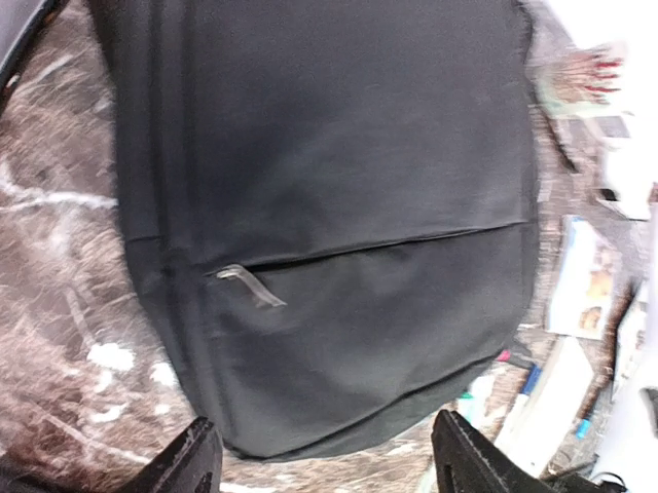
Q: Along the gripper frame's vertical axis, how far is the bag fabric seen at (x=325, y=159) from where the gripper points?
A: up by 56 mm
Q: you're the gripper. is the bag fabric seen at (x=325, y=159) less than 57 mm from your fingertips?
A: no
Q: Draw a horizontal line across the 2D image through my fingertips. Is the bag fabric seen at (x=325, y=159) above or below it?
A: above
